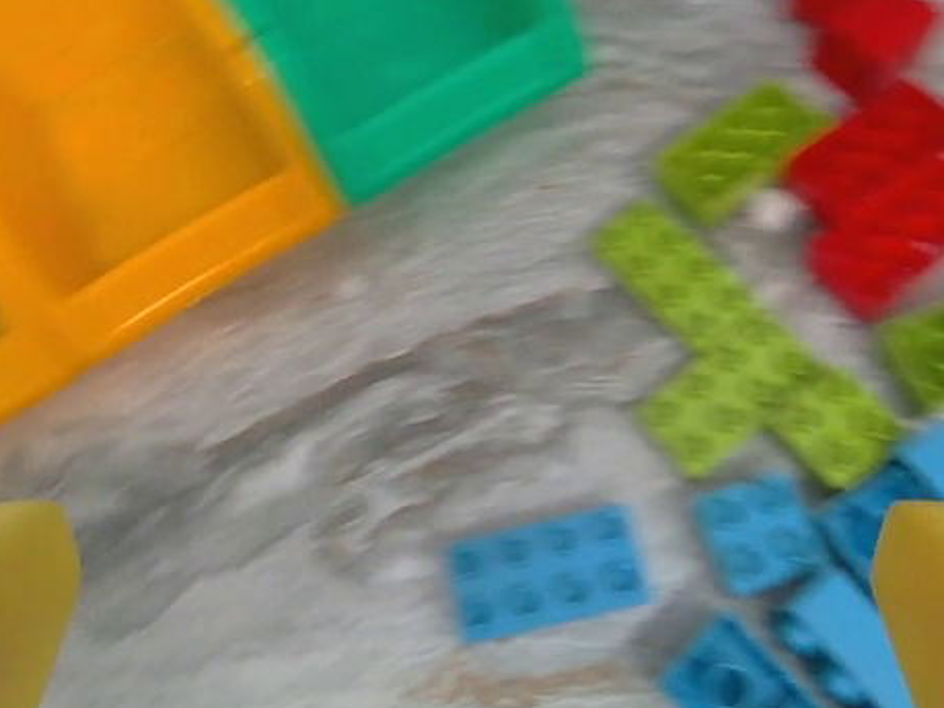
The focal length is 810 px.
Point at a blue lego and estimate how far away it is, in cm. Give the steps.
Location: (764, 542)
Endpoints: (711, 553), (807, 510)
Apparent span = √((807 − 711)² + (553 − 510)²) = 105 px
Physical span ≈ 3.4 cm
Distance = focal length × physical span / apparent span = 810 × 3.4 / 105 = 26.2 cm
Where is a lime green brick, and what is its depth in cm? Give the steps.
Location: (741, 149)
Endpoints: (713, 115), (770, 178)
Apparent span = √((770 − 713)² + (178 − 115)²) = 85 px
Physical span ≈ 3.4 cm
Distance = focal length × physical span / apparent span = 810 × 3.4 / 85 = 32.4 cm
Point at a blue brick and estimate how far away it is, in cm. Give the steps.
Location: (562, 571)
Endpoints: (456, 594), (638, 552)
Apparent span = √((638 − 456)² + (594 − 552)²) = 187 px
Physical span ≈ 6.1 cm
Distance = focal length × physical span / apparent span = 810 × 6.1 / 187 = 26.4 cm
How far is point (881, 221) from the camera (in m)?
0.30
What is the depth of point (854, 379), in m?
0.28
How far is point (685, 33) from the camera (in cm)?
37.6
